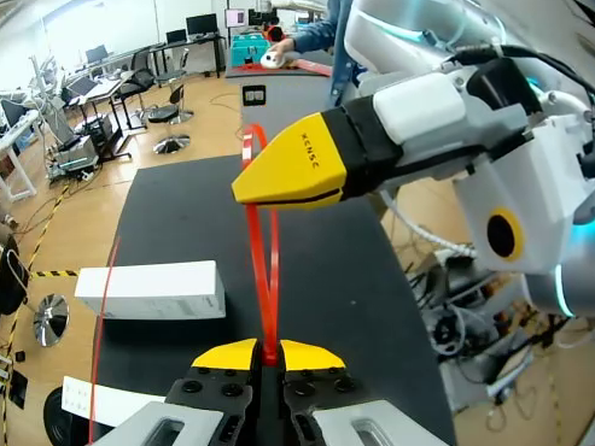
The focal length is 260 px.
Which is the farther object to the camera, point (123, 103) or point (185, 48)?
point (185, 48)

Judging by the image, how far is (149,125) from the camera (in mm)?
2579

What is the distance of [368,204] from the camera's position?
686mm

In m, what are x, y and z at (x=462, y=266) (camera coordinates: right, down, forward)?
(0.844, 0.212, 1.088)

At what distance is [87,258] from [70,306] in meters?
0.382

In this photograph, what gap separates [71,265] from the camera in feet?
4.096

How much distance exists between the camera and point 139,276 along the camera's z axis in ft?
1.186

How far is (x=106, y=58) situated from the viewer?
3.182 metres

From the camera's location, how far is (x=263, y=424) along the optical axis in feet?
1.050

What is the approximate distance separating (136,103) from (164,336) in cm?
407.8

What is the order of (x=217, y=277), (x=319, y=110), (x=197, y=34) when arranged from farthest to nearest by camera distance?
(x=197, y=34), (x=319, y=110), (x=217, y=277)

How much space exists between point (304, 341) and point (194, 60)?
4.845 metres

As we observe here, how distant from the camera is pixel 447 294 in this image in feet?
3.299

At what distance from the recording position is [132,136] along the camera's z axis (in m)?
2.404

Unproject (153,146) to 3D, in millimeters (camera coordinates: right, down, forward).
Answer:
(-1475, -820, 2280)

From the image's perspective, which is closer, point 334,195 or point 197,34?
point 334,195

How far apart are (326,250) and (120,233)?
1.719 feet

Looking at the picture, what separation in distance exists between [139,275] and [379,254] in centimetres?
50.3

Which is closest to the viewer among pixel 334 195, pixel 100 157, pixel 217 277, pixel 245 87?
pixel 334 195

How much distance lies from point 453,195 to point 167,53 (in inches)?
196.09

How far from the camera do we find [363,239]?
0.601 meters

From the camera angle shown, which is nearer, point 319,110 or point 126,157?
point 319,110

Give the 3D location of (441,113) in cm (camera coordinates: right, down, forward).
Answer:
(4.9, -3.7, 7.1)
